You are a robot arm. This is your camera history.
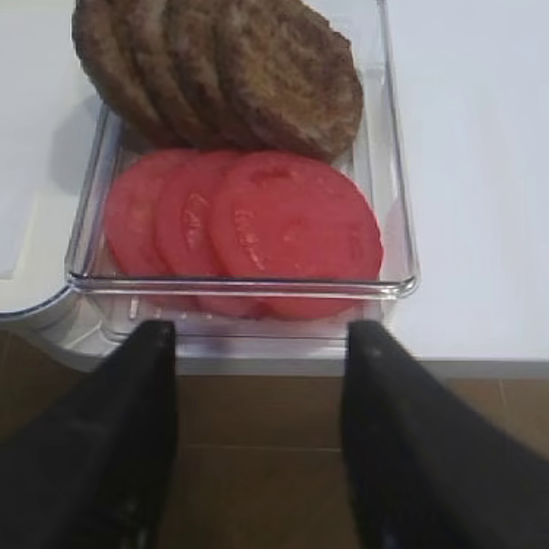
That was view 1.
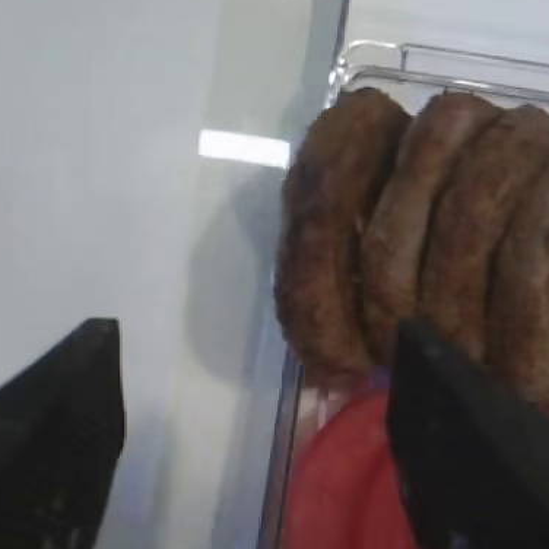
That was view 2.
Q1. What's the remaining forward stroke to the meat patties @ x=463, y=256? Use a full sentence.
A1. The forward offset of the meat patties @ x=463, y=256 from the gripper's fingertips along the tool axis is 2.7 inches.

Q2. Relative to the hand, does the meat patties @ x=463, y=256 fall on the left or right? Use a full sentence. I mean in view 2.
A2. Relative to my fingers, the meat patties @ x=463, y=256 are on my right.

